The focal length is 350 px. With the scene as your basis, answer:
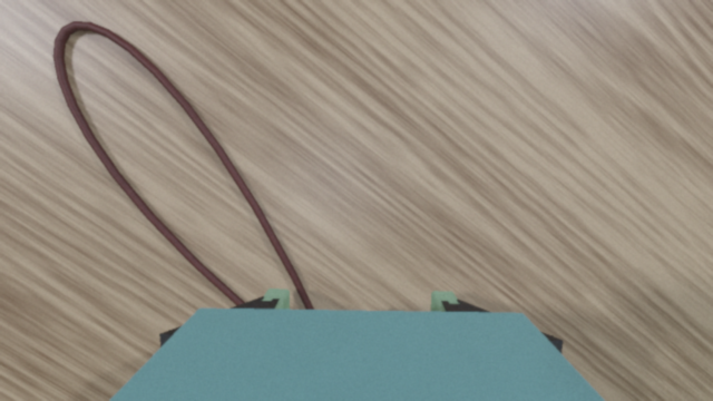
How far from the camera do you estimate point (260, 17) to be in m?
0.159

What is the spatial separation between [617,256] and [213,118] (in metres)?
0.221

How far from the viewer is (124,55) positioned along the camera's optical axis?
0.512ft

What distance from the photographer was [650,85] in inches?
6.99

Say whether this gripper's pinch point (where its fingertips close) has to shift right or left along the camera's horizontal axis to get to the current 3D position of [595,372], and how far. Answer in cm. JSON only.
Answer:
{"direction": "right", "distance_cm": 13.3}

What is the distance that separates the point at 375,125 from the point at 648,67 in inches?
5.65

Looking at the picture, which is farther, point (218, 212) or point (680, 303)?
point (680, 303)

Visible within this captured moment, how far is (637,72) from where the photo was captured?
176mm

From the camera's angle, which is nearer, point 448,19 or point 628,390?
point 448,19

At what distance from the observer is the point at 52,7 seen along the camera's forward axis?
0.151 m

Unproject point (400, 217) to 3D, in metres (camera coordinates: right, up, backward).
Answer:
(0.022, -0.009, -0.175)

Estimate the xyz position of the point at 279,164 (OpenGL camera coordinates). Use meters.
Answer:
(-0.037, 0.018, -0.167)

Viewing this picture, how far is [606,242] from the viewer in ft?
0.609

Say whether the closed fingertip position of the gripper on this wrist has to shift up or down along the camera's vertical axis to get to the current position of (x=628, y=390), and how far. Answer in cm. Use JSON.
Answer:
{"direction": "down", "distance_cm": 6.0}

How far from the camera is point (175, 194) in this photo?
16.5 centimetres

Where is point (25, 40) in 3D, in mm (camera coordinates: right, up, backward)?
(-146, 70, -152)

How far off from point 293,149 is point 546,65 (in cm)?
13.2

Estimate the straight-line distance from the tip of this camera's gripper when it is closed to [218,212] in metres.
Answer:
0.081

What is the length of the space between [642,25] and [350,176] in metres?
0.165

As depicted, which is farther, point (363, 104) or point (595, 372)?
point (595, 372)

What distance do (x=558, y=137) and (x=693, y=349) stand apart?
0.149 meters

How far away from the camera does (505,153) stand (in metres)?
0.176

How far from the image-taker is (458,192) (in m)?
0.176

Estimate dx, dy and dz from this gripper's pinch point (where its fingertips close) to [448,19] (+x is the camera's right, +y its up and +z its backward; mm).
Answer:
(42, 135, -3)

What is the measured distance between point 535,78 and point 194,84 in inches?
6.48
